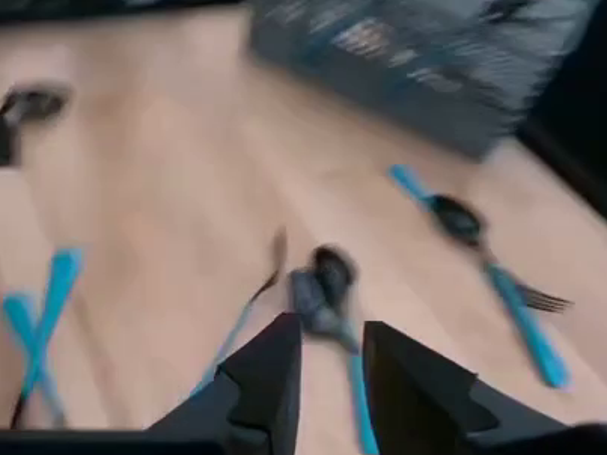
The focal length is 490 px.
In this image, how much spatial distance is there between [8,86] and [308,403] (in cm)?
40.8

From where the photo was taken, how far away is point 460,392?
0.068 metres

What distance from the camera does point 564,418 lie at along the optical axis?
0.353m

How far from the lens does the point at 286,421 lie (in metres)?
0.077

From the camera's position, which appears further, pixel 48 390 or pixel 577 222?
pixel 577 222

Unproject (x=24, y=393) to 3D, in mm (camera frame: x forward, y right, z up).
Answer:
(285, -168, -100)

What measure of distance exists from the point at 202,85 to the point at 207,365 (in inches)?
12.55

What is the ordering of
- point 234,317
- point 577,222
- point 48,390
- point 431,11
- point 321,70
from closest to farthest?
point 48,390, point 234,317, point 431,11, point 577,222, point 321,70

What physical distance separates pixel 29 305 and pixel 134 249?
82 mm

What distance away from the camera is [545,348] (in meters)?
0.384

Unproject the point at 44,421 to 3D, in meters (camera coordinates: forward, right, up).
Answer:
(0.280, -0.154, -0.115)

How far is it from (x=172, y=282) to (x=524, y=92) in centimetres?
36.8

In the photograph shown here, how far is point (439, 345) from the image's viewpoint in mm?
371

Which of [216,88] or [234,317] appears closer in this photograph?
[234,317]

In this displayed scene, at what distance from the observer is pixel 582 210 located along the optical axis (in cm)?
51.2

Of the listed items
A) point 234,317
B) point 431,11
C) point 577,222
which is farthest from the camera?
point 577,222

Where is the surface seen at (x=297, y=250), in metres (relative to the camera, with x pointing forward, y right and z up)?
(0.403, -0.006, -0.020)

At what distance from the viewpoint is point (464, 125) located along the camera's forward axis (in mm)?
516

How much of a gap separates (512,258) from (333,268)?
0.178 meters

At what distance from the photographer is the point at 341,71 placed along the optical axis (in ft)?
1.769

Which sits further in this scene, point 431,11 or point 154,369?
point 431,11

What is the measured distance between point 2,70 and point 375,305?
16.76 inches

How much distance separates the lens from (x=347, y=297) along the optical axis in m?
0.375
